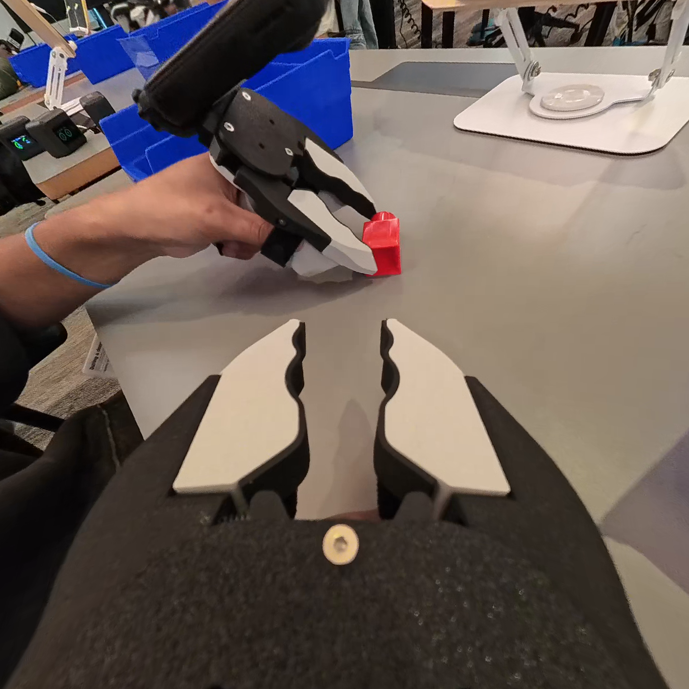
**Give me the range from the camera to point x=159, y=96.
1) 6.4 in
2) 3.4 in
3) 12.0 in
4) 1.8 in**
1) 6.4 in

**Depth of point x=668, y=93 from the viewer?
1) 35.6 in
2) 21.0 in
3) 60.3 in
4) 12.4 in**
4) 12.4 in

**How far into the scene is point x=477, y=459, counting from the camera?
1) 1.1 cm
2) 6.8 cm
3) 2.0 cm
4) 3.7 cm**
2) 6.8 cm

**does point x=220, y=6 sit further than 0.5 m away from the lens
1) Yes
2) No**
1) Yes

